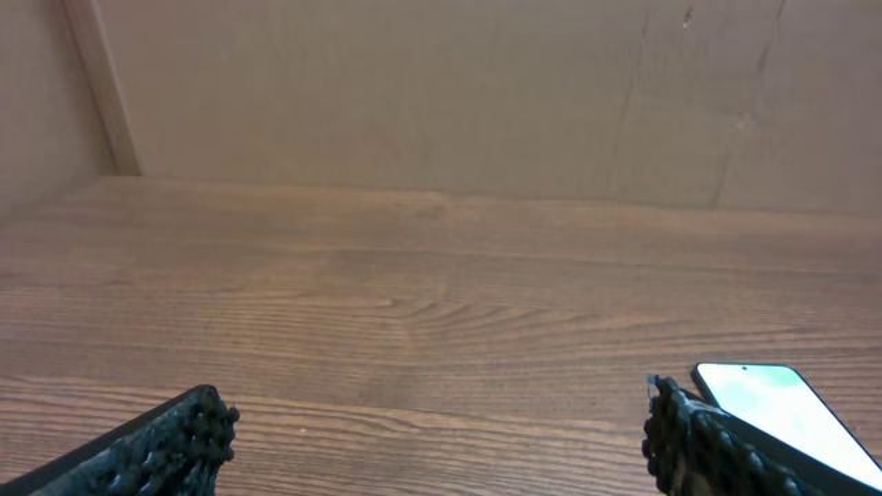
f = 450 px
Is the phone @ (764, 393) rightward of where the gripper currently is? yes
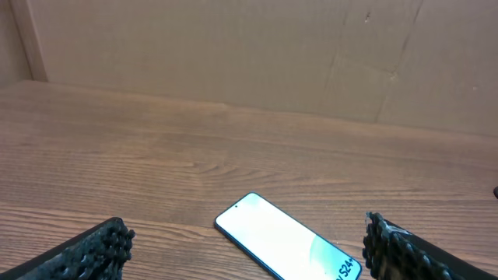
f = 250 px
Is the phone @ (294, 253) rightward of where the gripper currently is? yes
